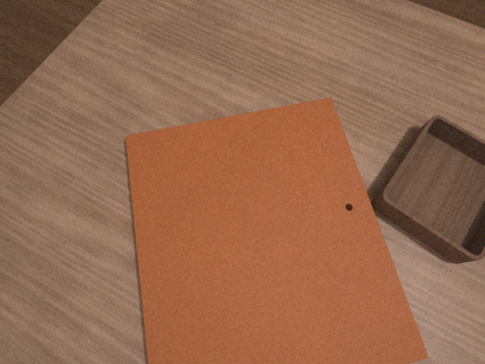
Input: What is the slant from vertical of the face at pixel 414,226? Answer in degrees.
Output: 0
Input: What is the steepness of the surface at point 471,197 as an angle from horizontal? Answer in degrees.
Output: 0
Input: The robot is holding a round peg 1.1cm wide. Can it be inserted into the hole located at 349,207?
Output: No.
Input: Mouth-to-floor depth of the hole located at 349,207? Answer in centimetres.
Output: 0.9
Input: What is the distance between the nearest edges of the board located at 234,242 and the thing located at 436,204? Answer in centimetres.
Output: 0.4
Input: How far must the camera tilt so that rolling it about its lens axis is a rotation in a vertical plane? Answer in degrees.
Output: 69
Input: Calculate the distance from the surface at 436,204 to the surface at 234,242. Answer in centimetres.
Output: 16.7
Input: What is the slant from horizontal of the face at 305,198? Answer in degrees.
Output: 0
